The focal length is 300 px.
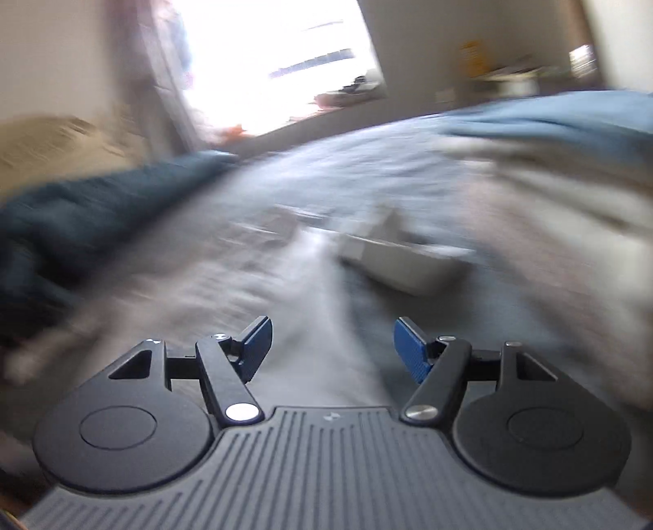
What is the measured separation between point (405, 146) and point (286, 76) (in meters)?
2.388

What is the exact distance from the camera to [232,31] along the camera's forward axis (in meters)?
2.245

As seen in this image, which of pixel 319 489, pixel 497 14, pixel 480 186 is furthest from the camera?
pixel 497 14

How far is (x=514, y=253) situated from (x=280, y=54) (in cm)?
299.2

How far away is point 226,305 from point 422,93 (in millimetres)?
2184

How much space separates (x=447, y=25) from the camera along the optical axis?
1643mm

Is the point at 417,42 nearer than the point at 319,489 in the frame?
No

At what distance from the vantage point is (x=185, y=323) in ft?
1.025

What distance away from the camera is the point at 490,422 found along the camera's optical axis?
49mm

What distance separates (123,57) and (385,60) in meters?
2.028

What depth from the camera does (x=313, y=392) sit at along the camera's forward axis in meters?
0.210

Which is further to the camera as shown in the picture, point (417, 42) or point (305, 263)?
point (417, 42)

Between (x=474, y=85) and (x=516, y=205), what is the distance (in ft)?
6.477

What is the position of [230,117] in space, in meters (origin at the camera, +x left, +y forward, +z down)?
(0.826, 2.263, -1.114)

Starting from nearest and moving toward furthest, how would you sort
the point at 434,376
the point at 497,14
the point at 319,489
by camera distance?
the point at 319,489
the point at 434,376
the point at 497,14

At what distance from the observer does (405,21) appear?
1687 millimetres

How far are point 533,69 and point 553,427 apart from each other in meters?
1.893

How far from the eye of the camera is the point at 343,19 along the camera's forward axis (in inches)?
89.59

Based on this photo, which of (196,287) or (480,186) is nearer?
(480,186)

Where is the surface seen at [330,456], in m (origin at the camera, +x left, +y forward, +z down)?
(0.000, 0.045, 0.036)

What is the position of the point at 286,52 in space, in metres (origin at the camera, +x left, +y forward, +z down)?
(0.424, 2.447, -1.896)

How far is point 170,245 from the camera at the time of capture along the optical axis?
50.3cm

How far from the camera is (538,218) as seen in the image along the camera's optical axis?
183 millimetres
